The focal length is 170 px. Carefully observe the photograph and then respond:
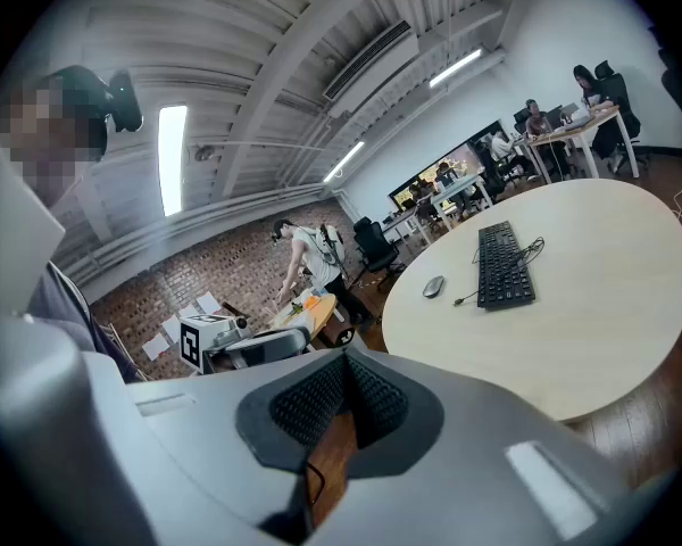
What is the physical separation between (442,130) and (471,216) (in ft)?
7.57

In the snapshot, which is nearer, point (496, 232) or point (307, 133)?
point (496, 232)

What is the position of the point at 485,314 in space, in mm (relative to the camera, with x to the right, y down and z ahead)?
(329, 98, 315)

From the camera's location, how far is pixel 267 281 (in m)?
2.82

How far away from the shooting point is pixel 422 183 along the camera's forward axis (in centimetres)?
364.8

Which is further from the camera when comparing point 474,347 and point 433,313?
point 433,313

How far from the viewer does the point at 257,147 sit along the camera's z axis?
2.09m

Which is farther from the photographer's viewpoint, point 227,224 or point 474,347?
point 227,224

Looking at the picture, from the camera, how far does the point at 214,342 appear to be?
0.19 metres

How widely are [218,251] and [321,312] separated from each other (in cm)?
224.2

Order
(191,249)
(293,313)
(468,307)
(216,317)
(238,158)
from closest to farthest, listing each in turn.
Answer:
(216,317) < (468,307) < (293,313) < (238,158) < (191,249)

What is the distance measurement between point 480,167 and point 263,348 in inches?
207.31

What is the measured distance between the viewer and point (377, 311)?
2432 millimetres

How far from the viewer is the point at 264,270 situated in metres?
2.86

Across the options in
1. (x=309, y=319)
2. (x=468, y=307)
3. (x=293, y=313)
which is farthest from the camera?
(x=293, y=313)

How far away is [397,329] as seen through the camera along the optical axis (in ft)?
1.71

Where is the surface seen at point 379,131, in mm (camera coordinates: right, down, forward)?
(896, -3413, 3347)

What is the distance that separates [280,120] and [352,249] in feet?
11.28

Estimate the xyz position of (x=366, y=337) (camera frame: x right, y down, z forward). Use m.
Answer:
(0.310, 0.793, 2.031)

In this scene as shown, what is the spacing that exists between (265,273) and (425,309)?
2827 millimetres

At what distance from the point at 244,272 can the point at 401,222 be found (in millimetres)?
2871

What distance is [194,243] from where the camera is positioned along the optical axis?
7.163 ft

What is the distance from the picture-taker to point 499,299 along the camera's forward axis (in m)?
0.29
